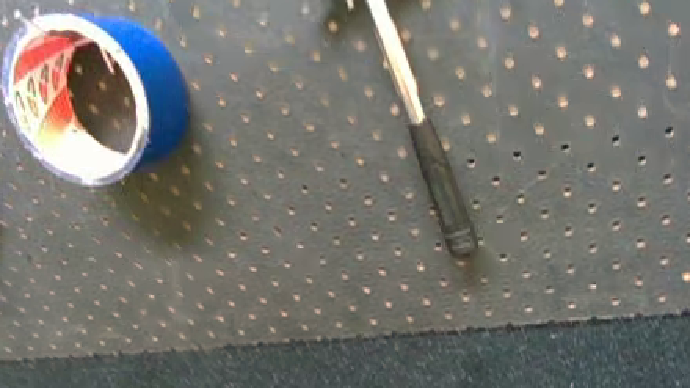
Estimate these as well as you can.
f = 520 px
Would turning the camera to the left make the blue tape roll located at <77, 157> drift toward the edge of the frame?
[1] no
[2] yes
[1] no
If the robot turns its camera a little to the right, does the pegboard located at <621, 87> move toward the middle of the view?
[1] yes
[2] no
[1] yes
